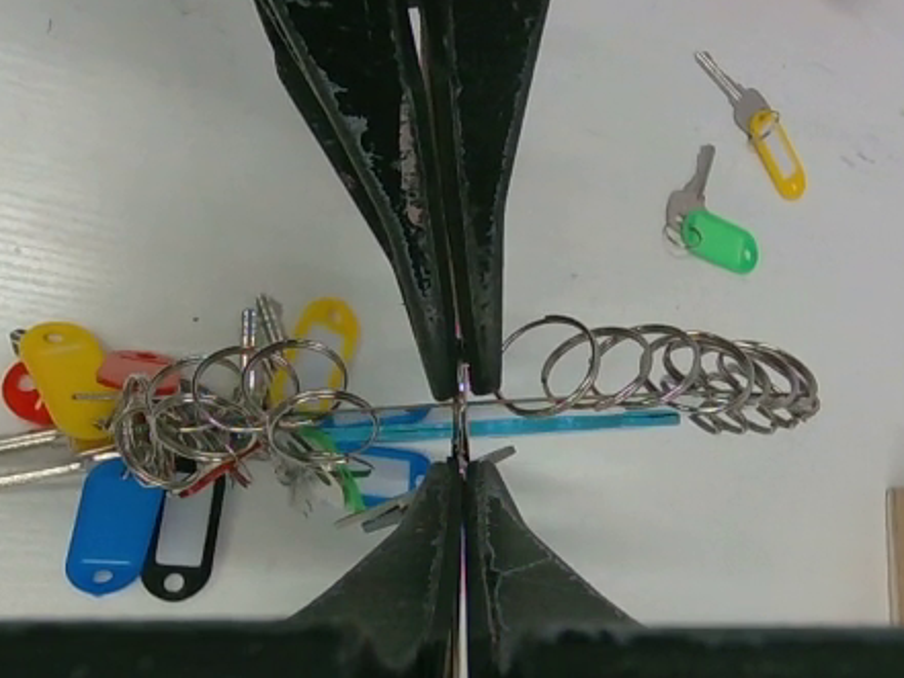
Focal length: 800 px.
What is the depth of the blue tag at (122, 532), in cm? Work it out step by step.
True span ≈ 2.2 cm
Edges: (76, 520), (151, 540)
Span in pixels = √((151 - 76)² + (540 - 520)²) = 78 px
Distance = focal length · true span / span in pixels = 800 · 2.2 / 78 = 22.6 cm
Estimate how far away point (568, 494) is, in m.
0.328
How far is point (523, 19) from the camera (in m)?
0.107
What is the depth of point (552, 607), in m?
0.082
